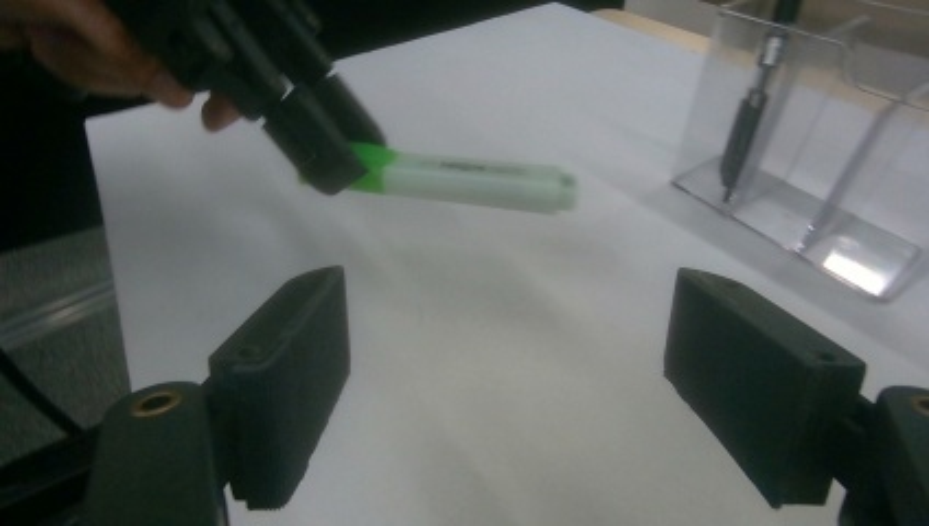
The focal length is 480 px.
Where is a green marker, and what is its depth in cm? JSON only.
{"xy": [500, 185], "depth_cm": 20.4}
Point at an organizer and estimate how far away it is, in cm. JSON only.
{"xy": [818, 176], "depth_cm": 22.1}
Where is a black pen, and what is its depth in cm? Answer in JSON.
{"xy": [752, 104], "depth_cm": 23.3}
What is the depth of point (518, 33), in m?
0.492
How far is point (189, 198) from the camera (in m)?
0.303
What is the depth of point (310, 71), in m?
0.219
